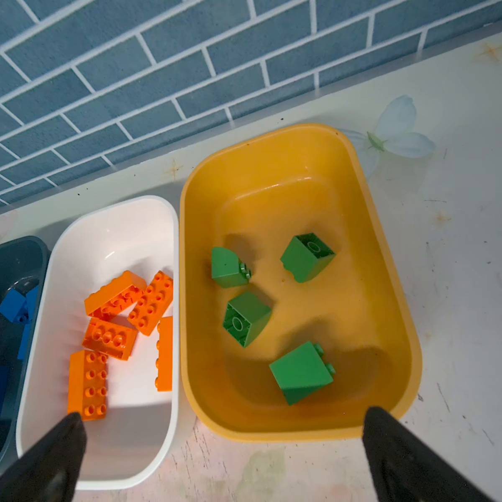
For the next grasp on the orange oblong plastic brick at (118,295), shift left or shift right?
Left.

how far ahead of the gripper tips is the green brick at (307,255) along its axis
About 16.6 cm.

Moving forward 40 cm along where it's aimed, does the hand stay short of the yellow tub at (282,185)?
No.

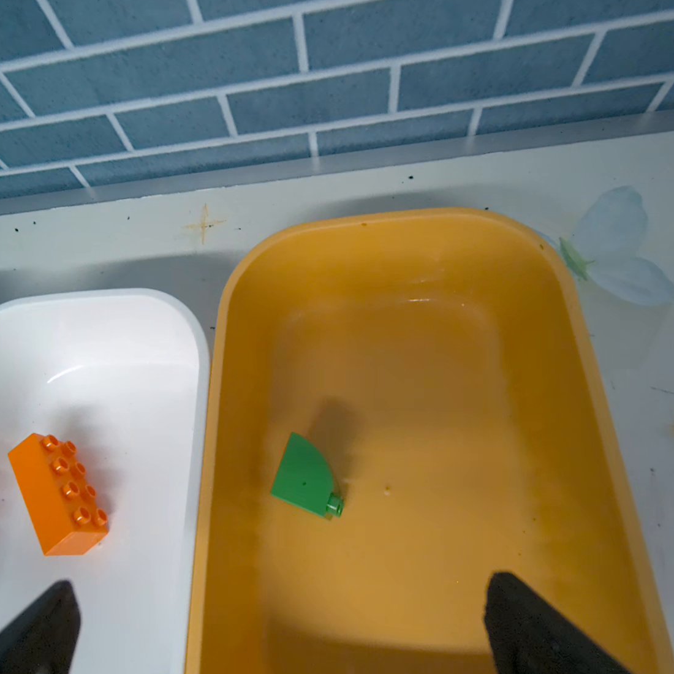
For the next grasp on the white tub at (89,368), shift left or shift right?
Left.

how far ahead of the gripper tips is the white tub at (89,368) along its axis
About 18.9 cm.

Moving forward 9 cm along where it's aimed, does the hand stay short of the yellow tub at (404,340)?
Yes.

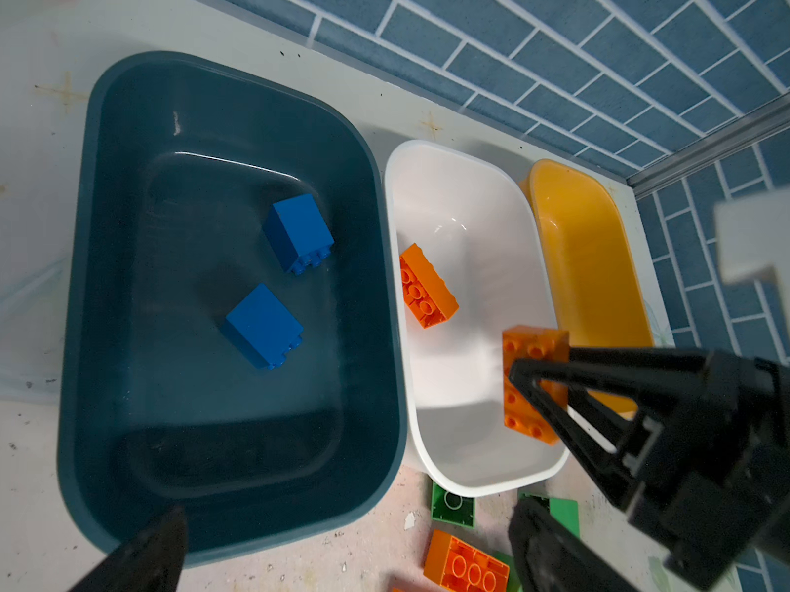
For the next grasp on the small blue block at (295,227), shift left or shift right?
Left.

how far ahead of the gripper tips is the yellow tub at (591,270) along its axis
About 30.7 cm.

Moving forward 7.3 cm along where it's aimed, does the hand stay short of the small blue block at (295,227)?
Yes.

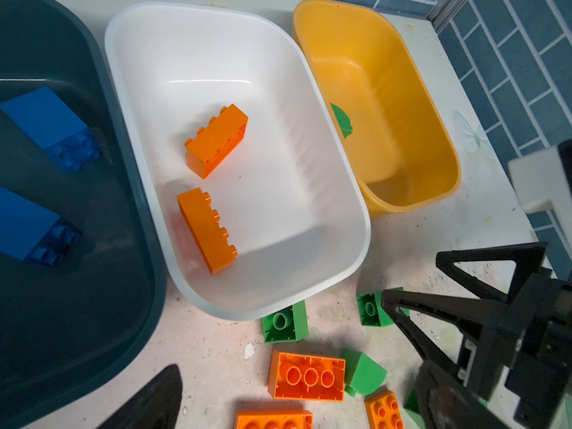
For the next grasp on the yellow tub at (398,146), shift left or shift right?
Right.

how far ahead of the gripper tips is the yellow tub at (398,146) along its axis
About 28.2 cm.

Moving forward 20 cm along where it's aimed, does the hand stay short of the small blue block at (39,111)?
No.

